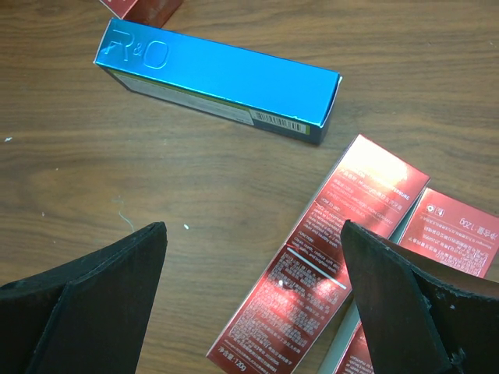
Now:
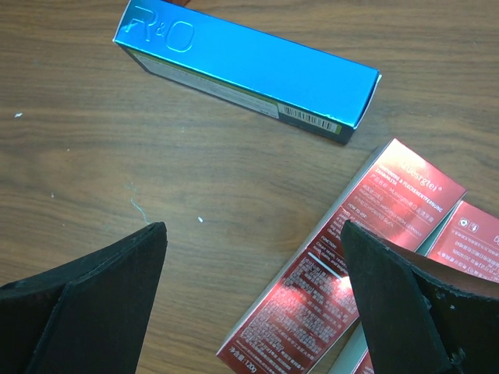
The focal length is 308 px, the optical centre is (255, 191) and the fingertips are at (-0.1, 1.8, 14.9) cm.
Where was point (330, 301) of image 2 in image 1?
[312, 294]
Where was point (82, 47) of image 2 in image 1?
[67, 71]
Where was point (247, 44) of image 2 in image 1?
[218, 57]
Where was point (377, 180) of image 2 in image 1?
[346, 174]
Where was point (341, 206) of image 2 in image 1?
[315, 202]
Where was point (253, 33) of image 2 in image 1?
[223, 47]
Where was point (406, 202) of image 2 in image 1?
[375, 192]
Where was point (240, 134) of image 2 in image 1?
[219, 143]
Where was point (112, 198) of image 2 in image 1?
[101, 212]
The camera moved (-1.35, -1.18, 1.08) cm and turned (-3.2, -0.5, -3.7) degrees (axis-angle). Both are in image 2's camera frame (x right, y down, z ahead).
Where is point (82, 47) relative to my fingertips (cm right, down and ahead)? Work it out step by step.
In image 1: (67, 71)
Lens distortion: small
Corrected for the turn = (67, 71) rotated by (3.2, 0.5, 3.7) degrees = (75, 39)
Parallax in y = 39 − 47 = -8 px, too small to triangulate
Depth by eye ≈ 28.4 cm
Right of the camera ≈ -16.3 cm
Down from the camera ≈ -13.6 cm
From the fingertips = (right, down, depth) − fingertips = (-16.3, -13.6, 28.4) − (-0.1, 1.8, 14.9) = (-16.2, -15.4, 13.5) cm
Would closing now pinch that exact spot? no
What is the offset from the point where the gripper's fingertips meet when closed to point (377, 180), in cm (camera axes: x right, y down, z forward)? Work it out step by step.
In image 1: (346, 174)
Lens distortion: small
Corrected for the turn = (346, 174) rotated by (3.2, 0.5, 3.7) degrees = (351, 163)
Parallax in x = 351 − 377 = -26 px
Pixels from centre = 351 − 255 = 96 px
Depth = (focal length × move right − pixels from centre × move ahead) / parallax = (308 × (-1.35) − 96 × 1.08) / (-26) = (-415.8 − 103.68) / (-26) = -519.48 / (-26) = 20.0 cm
Right of the camera = (x − centre x) × depth / focal length = (377 − 255) × 20.0 / 308 = 7.9 cm
Down from the camera = (y − centre y) × depth / focal length = (180 − 191) × 20.0 / 308 = -0.7 cm
From the fingertips = (right, down, depth) − fingertips = (7.9, -0.7, 20.0) − (-0.1, 1.8, 14.9) = (8.0, -2.5, 5.1) cm
Would closing now pinch that exact spot? no
